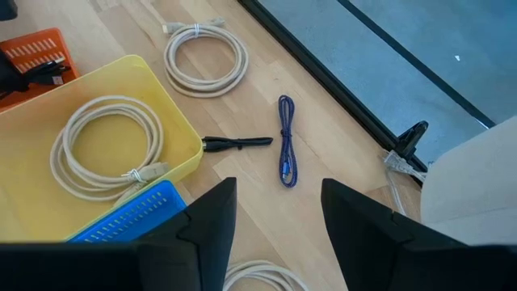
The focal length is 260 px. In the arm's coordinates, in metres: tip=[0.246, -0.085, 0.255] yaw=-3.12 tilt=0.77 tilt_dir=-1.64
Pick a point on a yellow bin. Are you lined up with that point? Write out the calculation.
Yellow bin: pixel (44, 214)
Going straight down, the gripper lands at: (248, 235)
Error right in the picture ≈ -0.271 m
Error up in the picture ≈ 0.024 m
Picture right, in the arm's axes = (cos(yaw), sin(yaw)) = (cos(-3.12), sin(-3.12)) = (-1.000, -0.022)
Picture up, in the arm's axes = (-sin(yaw), cos(yaw)) = (0.022, -1.000)
Move = error right × picture right + error up × picture up = -0.271 × (-1.000, -0.022) + 0.024 × (0.022, -1.000) = (0.272, -0.018) m
Goal = tip + move = (0.246, -0.085) + (0.272, -0.018) = (0.518, -0.103) m
Distance to move = √(0.272² + (-0.018)²) = 0.273 m
Lined up (within 0.02 m)? 0.273 ≥ 0.02, so no
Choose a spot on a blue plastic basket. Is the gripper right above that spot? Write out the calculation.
Blue plastic basket: pixel (153, 207)
Going straight down, the gripper lands at: (248, 235)
Error right in the picture ≈ -0.123 m
Error up in the picture ≈ 0.032 m
Picture right, in the arm's axes = (cos(yaw), sin(yaw)) = (cos(-3.12), sin(-3.12)) = (-1.000, -0.022)
Picture up, in the arm's axes = (-sin(yaw), cos(yaw)) = (0.022, -1.000)
Move = error right × picture right + error up × picture up = -0.123 × (-1.000, -0.022) + 0.032 × (0.022, -1.000) = (0.124, -0.029) m
Goal = tip + move = (0.246, -0.085) + (0.124, -0.029) = (0.370, -0.114) m
Distance to move = √(0.124² + (-0.029)²) = 0.127 m
Lined up (within 0.02 m)? 0.127 ≥ 0.02, so no
